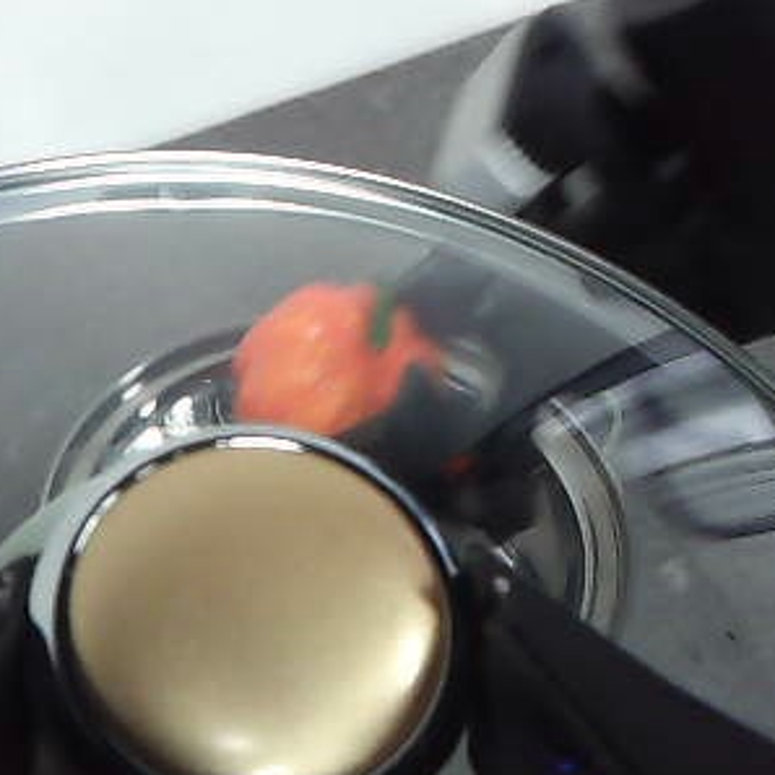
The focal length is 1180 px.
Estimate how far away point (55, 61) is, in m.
0.81
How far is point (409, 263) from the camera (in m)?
0.21
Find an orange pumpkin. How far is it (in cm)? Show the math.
Location: (321, 367)
Opposite edges: (276, 305), (367, 418)
Size in pixels = sqrt((367 - 276)**2 + (418 - 305)**2) = 145 px
True size ~ 2.7 cm
Depth = focal length * true size / size in pixels = 1180 * 2.7 / 145 = 22.0 cm
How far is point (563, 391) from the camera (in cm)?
21.5
